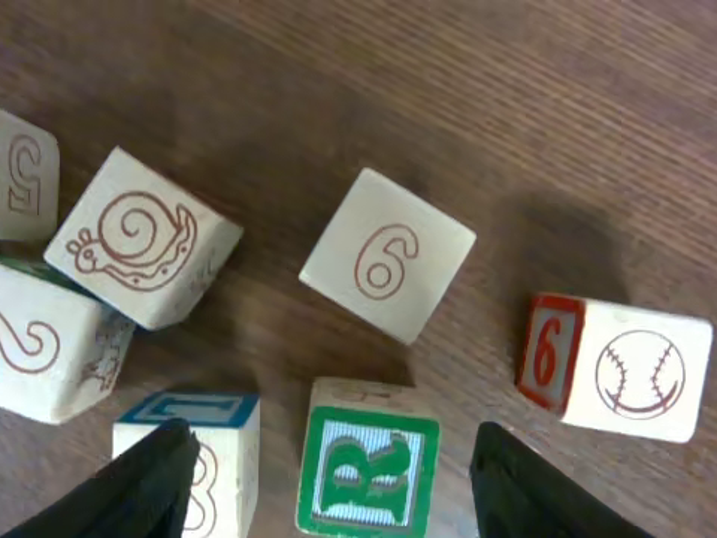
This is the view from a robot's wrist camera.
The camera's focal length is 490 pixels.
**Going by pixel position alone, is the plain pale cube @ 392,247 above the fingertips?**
Yes.

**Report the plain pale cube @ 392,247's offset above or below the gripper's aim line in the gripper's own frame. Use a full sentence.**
In the tool frame, the vertical correction needed to align with the plain pale cube @ 392,247 is 3.0 centimetres up.

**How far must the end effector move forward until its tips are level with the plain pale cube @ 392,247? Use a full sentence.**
For the fingertips to be even with the plain pale cube @ 392,247, the arm must advance 3.0 centimetres.

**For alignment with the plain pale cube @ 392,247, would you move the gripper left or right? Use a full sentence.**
Horizontally, the plain pale cube @ 392,247 is offset from the gripper to the right.

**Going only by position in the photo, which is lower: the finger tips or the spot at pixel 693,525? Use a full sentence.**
The spot at pixel 693,525 is lower in the photo.

